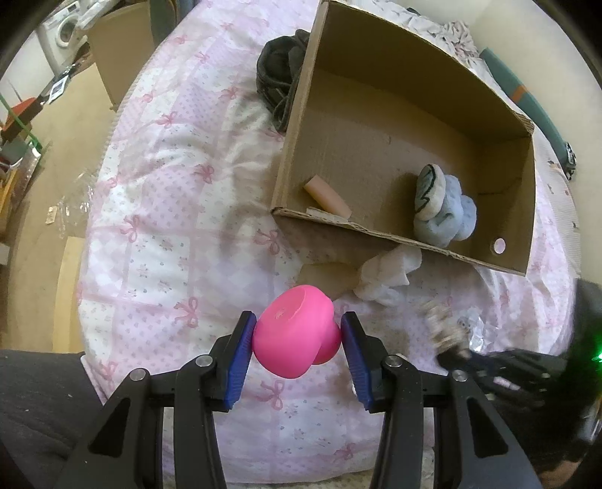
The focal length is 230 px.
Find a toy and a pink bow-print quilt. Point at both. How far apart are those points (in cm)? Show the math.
Toy: pixel (297, 334), depth ≈ 8.9 cm
Pink bow-print quilt: pixel (158, 210), depth ≈ 17.0 cm
Gap across the image ≈ 13.9 cm
Depth gap = 17.0 - 8.9 = 8.1 cm
Straight-line distance = √(gap across the image² + depth gap²) = √(13.9² + 8.1²) = 16.1 cm
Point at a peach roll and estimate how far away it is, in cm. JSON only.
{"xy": [327, 196], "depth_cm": 20.6}
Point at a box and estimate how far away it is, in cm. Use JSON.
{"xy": [398, 112], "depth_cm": 21.8}
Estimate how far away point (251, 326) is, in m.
0.103
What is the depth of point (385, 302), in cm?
20.0
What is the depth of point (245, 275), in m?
0.176
